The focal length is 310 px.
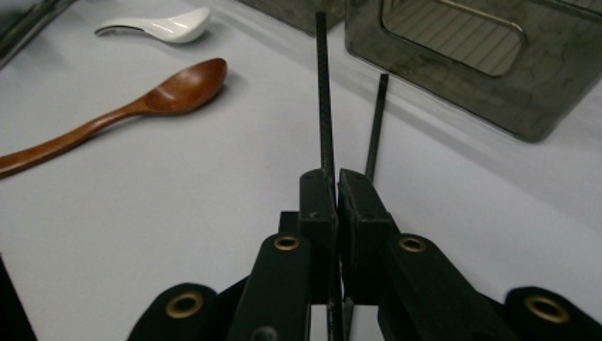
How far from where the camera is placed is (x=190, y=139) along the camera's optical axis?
214 mm

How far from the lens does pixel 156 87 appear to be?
231mm

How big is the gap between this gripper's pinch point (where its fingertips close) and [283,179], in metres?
0.08

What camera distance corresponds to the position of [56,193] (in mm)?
203

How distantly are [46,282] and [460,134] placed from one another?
0.26 meters

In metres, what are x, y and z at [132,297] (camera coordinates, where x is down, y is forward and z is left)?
(0.066, 0.160, 0.088)

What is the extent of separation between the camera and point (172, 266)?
0.545ft

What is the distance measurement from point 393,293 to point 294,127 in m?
0.15

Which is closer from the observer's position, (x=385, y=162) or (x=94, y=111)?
(x=385, y=162)

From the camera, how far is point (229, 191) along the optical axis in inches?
7.40

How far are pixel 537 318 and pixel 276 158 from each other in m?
0.16

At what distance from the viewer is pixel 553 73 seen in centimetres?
14.7

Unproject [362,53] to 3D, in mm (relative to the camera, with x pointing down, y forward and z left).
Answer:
(-87, 230, -46)

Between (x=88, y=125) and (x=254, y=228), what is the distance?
0.15 meters

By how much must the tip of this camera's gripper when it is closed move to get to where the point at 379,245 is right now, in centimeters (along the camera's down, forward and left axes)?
(1.1, -4.1, -0.9)

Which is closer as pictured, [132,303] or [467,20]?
[132,303]

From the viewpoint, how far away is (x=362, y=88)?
22.0cm

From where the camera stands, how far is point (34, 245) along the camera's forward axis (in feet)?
0.60

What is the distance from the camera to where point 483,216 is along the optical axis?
159mm

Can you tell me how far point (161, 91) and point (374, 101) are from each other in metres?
0.15

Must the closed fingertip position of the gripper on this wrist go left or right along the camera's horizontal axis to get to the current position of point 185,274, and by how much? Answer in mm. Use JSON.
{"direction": "left", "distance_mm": 70}

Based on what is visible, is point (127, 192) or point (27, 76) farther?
point (27, 76)

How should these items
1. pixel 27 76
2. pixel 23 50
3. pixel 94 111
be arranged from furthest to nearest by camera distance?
pixel 23 50
pixel 27 76
pixel 94 111

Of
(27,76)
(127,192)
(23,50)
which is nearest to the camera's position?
(127,192)

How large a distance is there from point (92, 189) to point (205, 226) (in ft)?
0.29

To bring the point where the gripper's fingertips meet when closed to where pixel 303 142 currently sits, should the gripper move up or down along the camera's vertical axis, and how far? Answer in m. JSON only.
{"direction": "up", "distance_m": 0.024}

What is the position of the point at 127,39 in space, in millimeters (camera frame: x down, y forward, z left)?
(-126, 293, 166)
